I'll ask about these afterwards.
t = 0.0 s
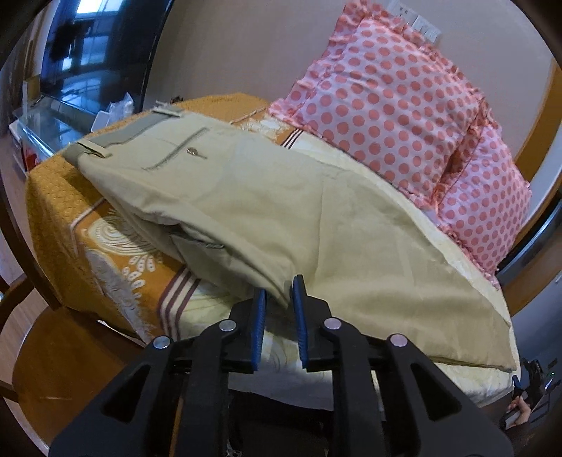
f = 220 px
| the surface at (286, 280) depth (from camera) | 121 millimeters |
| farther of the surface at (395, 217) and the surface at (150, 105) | the surface at (150, 105) |
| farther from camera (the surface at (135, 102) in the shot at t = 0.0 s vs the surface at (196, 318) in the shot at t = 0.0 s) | the surface at (135, 102) in the shot at t = 0.0 s |
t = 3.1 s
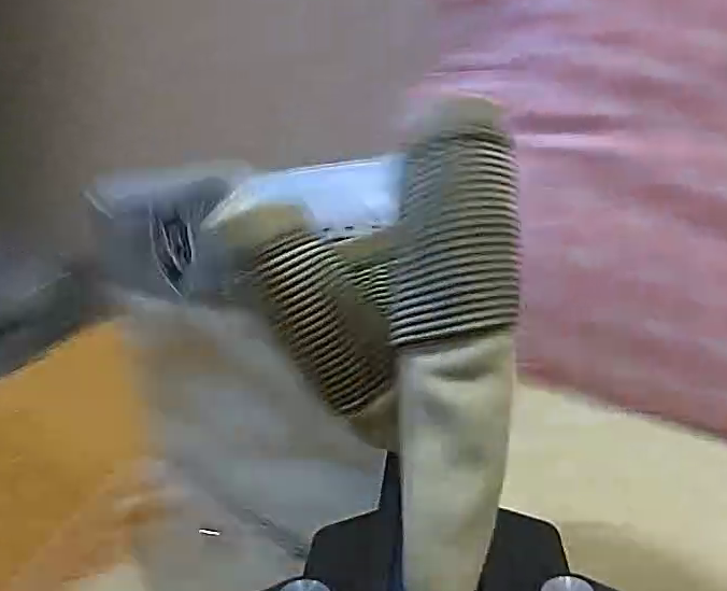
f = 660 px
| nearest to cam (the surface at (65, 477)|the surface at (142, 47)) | the surface at (65, 477) |
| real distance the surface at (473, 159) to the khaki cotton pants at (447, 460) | 44 millimeters |
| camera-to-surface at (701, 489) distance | 371 millimeters |
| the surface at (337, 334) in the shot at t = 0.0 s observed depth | 69 millimeters |
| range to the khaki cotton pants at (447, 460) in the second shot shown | 92 millimeters |
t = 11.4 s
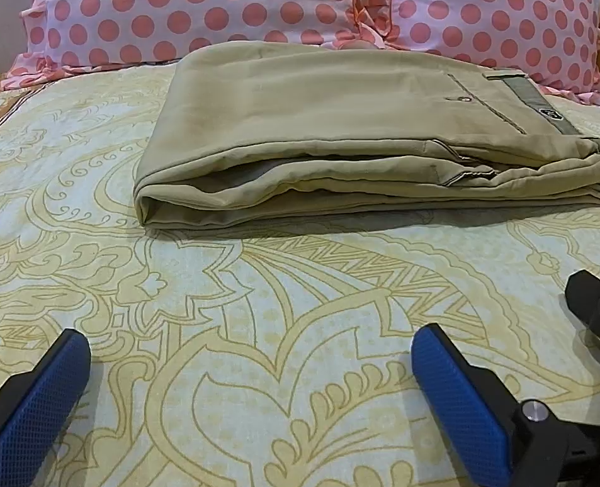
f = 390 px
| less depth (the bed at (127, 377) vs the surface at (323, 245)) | the bed at (127, 377) |
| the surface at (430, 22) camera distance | 428 millimeters |
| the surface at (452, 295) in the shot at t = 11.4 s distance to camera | 149 millimeters |
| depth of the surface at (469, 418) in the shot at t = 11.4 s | 83 millimeters |
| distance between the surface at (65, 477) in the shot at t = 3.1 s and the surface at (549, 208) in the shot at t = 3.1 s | 347 millimeters |
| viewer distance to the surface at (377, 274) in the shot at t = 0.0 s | 199 millimeters |
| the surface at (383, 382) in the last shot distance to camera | 119 millimeters |
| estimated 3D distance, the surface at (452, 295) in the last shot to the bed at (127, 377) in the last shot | 124 millimeters |
